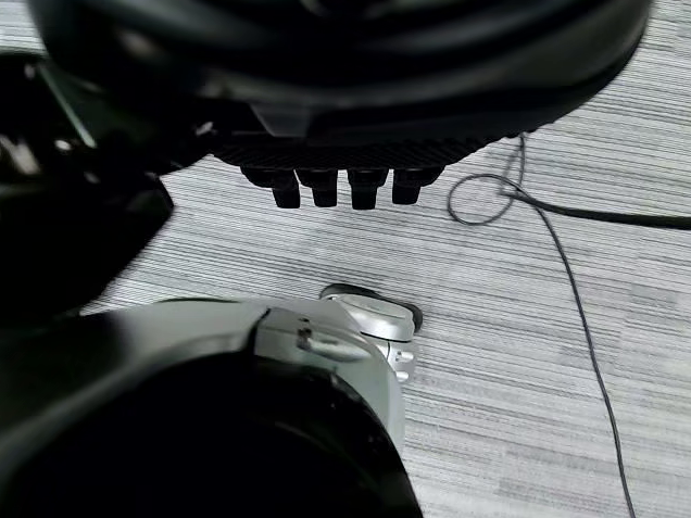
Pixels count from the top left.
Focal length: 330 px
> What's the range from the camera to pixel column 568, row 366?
It's 580 mm away.
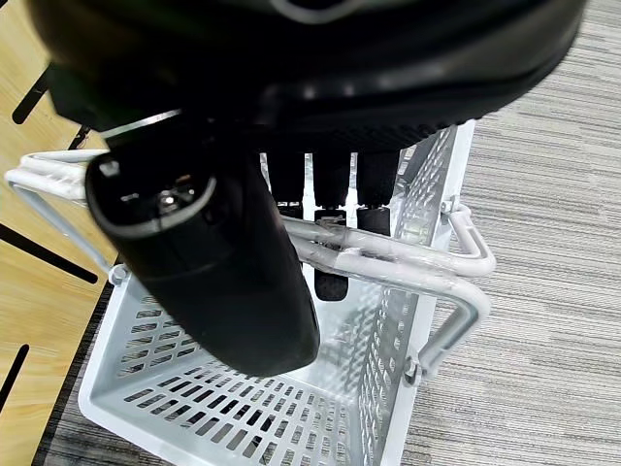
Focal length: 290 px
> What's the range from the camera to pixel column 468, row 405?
It's 541 mm away.
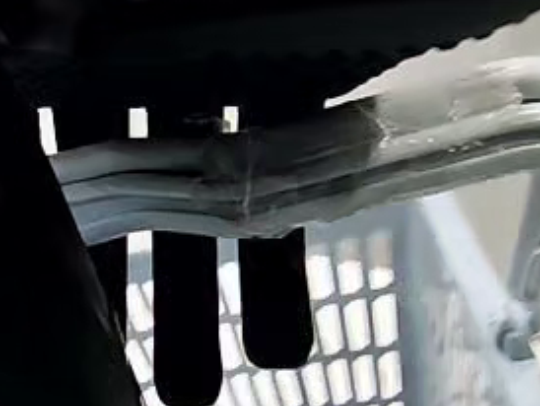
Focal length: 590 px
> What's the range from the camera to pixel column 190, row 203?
It's 97 mm away.
